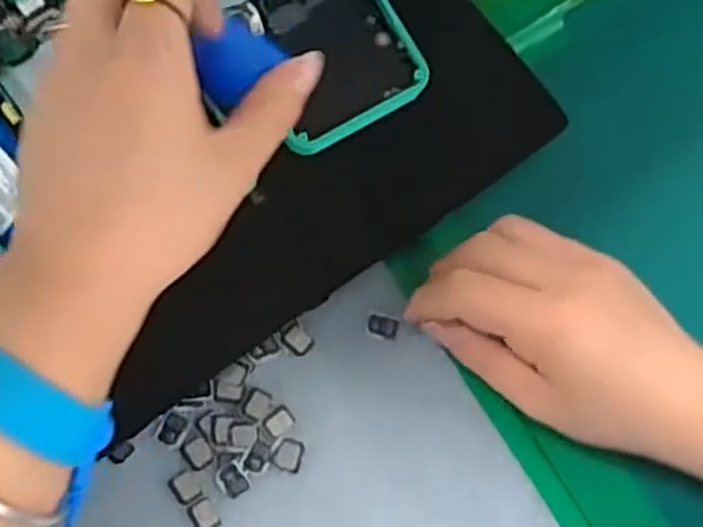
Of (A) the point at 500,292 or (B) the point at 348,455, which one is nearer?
(A) the point at 500,292

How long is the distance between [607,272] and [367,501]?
0.145 metres

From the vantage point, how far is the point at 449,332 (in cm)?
32.3

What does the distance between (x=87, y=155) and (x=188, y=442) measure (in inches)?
5.82

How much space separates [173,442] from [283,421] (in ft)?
0.165

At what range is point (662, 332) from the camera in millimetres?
312

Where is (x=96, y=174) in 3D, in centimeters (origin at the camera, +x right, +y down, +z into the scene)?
(-8.4, -2.9, 25.1)

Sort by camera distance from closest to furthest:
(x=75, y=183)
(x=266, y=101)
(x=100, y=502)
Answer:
(x=75, y=183), (x=266, y=101), (x=100, y=502)

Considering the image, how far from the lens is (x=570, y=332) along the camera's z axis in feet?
0.977

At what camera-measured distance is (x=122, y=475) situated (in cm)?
33.2

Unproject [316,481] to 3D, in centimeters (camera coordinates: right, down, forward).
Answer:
(-1.5, 9.9, 33.8)

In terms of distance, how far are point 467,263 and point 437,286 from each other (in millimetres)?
16

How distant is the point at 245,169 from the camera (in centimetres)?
28.0

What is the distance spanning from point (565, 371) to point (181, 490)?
17.5cm

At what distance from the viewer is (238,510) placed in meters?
0.334

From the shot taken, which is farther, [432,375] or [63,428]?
[432,375]

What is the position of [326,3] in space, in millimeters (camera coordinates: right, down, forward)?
(-12, -122, 359)

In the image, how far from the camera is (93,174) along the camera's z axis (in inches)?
9.88

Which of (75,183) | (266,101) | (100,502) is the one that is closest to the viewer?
(75,183)

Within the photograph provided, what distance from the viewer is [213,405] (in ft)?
1.133

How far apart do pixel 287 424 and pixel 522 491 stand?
112 mm

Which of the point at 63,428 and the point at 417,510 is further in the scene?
the point at 417,510

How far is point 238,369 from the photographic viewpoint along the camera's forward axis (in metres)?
0.349
